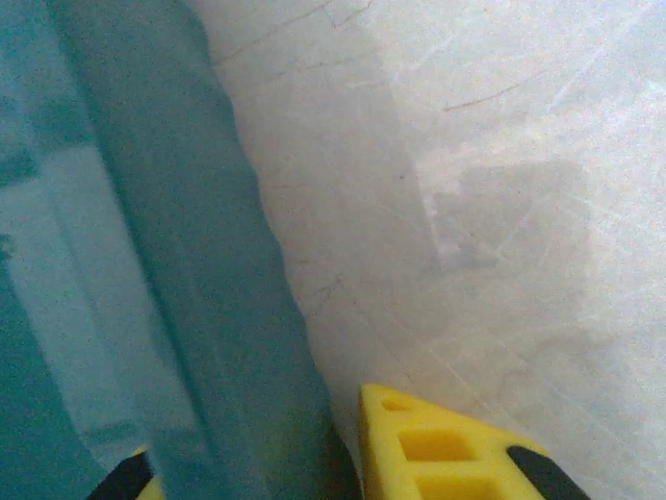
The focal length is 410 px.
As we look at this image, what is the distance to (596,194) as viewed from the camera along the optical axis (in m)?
0.074

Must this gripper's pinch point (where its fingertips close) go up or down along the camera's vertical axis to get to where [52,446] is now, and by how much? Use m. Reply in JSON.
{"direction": "down", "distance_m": 0.027}

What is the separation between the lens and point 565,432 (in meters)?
0.079

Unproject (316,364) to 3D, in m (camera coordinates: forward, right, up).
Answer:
(0.097, -0.003, -0.027)

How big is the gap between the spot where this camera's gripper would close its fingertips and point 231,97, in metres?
0.078

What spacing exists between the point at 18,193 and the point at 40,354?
0.162ft

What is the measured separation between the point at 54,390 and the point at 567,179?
0.150 metres

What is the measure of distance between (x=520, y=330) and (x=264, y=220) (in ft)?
0.199

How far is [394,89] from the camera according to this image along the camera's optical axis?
0.086 meters

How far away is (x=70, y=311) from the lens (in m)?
0.120

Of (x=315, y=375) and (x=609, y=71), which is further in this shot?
(x=315, y=375)

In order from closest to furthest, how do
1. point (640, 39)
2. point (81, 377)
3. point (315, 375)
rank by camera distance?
point (640, 39) < point (315, 375) < point (81, 377)

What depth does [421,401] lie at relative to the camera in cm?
8.0

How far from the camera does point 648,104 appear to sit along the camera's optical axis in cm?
7.0

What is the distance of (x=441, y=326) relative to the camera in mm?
86

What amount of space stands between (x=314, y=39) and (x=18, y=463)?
159 millimetres

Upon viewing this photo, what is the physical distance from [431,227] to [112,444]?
11.3 cm

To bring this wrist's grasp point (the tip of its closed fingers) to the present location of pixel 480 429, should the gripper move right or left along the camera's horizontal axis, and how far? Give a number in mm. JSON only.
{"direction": "right", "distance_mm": 24}

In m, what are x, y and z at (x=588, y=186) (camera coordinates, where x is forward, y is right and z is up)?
(0.075, 0.048, 0.012)

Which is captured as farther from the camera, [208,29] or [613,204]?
[208,29]

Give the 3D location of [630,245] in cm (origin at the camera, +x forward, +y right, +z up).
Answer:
(7.3, 5.4, 0.1)

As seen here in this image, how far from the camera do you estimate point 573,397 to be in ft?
0.256

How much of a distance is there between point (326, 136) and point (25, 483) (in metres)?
0.148

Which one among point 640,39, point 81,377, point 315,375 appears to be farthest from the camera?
point 81,377

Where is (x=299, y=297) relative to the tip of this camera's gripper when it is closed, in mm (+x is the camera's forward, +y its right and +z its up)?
(5, -8, 24)

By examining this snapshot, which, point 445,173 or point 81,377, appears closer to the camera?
point 445,173

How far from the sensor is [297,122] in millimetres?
95
